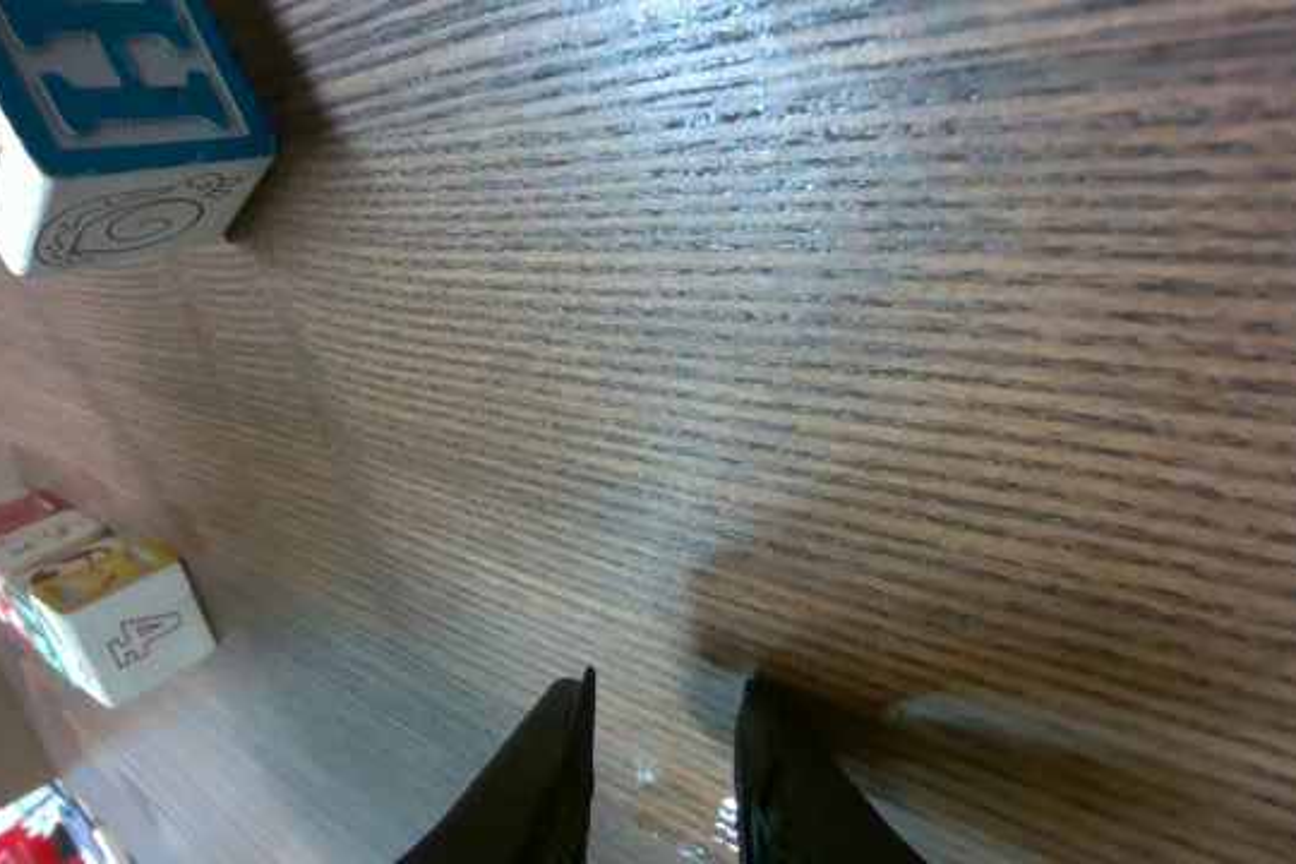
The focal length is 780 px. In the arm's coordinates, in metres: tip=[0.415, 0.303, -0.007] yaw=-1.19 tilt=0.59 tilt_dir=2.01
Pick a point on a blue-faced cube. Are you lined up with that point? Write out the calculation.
Blue-faced cube: at (92, 121)
Spot straight below the gripper: (701, 677)
Error right in the picture ≈ -0.075 m
Error up in the picture ≈ 0.065 m
Picture right, in the arm's axes = (cos(yaw), sin(yaw)) = (cos(-1.19), sin(-1.19)) = (0.372, -0.928)
Picture up, in the arm's axes = (-sin(yaw), cos(yaw)) = (0.928, 0.372)
Move = error right · picture right + error up · picture up = -0.075 · (0.372, -0.928) + 0.065 · (0.928, 0.372) = (0.032, 0.094) m
Target = tip + move = (0.415, 0.303) + (0.032, 0.094) = (0.447, 0.397) m
Distance to move = √(0.032² + 0.094²) = 0.099 m
Lined up (within 0.02 m)? 0.099 ≥ 0.02, so no
